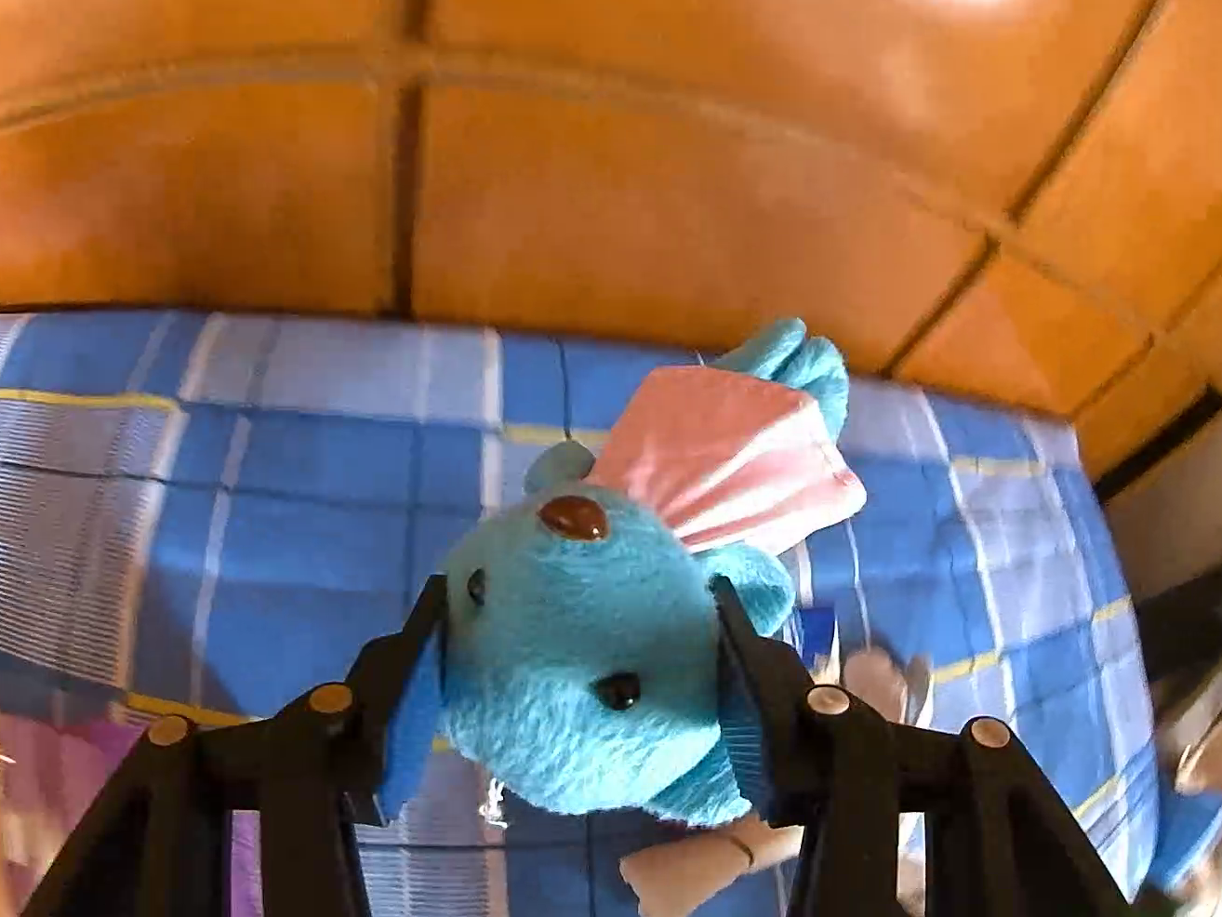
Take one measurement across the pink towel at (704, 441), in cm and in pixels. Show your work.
Actual span ≈ 6.3 cm
Edges: (635, 394), (827, 525)
Span in the image = √((827 − 635)² + (525 − 394)²) = 232 px
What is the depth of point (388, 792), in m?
0.063
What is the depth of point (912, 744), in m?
0.065
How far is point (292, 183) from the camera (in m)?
0.249
